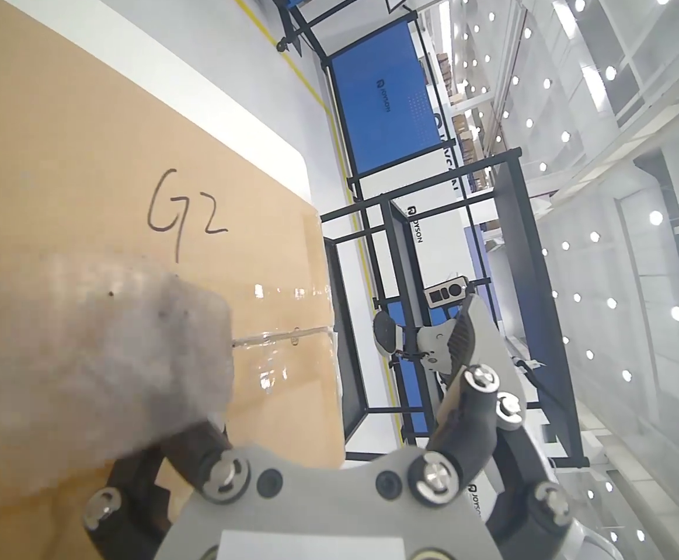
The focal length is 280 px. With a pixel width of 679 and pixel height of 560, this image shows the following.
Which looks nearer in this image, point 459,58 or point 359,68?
point 359,68

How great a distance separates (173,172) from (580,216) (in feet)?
18.52

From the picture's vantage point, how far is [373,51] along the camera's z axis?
10.004ft

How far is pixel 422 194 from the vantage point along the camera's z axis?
287.7 cm

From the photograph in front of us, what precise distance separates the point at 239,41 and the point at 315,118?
3.329 feet

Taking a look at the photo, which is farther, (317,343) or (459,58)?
(459,58)

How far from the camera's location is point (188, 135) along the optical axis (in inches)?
5.42

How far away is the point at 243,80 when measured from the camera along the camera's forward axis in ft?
5.57

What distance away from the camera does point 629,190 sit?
3.42 m

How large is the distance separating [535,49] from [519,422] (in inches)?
215.17

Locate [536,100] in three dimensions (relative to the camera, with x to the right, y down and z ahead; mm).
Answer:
(2907, -2647, 4040)

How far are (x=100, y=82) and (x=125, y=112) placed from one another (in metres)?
0.01

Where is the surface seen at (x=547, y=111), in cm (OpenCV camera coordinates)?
(302.9, -244.8, 399.6)

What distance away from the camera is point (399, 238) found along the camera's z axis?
87.9 centimetres

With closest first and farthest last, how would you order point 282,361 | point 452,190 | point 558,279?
point 282,361, point 452,190, point 558,279

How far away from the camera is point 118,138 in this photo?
10.1 centimetres

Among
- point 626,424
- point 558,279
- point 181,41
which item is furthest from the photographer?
point 558,279

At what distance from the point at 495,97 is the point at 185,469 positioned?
19.385 feet

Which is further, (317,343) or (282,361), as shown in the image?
(317,343)

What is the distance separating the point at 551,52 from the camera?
11.284 feet

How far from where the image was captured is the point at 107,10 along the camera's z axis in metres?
0.27

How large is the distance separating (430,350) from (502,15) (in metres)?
5.29

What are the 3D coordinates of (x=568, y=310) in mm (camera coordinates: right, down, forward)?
(3994, 535, 4801)
